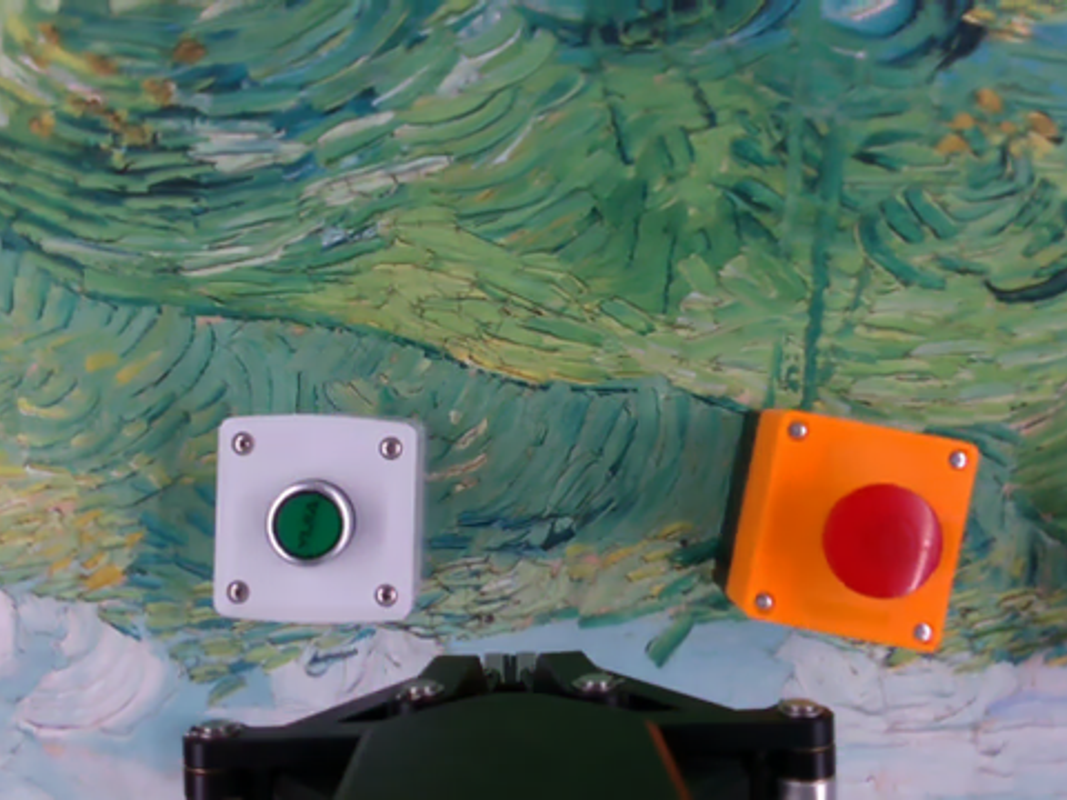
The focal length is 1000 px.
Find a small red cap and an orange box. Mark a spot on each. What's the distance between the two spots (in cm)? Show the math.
Small red cap: pixel (885, 525), depth ≈ 34.5 cm
Orange box: pixel (841, 556), depth ≈ 34.5 cm
Offset across the image ≈ 1.9 cm
Depth offset = 34.5 - 34.5 = 0.0 cm
Total distance = √(offset across the image² + depth offset²) = √(1.9² + 0.0²) = 1.9 cm
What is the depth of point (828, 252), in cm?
42.6
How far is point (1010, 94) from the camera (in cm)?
42.4
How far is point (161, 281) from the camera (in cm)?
42.4
